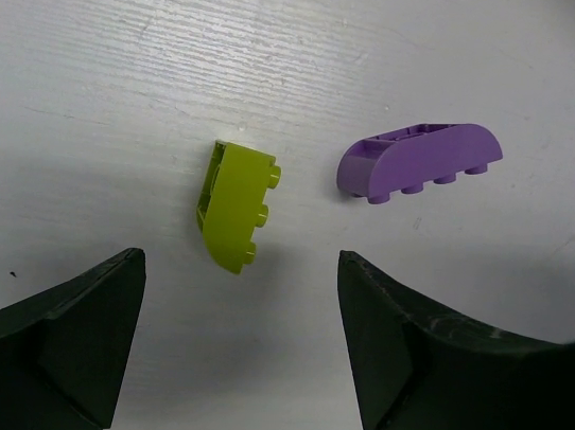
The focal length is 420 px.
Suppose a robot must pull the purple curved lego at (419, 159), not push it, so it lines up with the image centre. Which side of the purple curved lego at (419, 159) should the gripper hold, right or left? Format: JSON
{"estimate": "left"}
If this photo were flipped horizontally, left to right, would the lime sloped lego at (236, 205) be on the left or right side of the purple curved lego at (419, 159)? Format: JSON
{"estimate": "right"}
